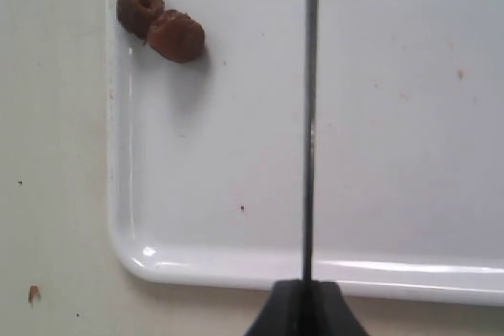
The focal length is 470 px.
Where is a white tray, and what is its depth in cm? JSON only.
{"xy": [204, 144], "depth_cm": 25.6}
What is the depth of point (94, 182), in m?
0.28
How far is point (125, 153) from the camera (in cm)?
26.5
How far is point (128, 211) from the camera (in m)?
0.27
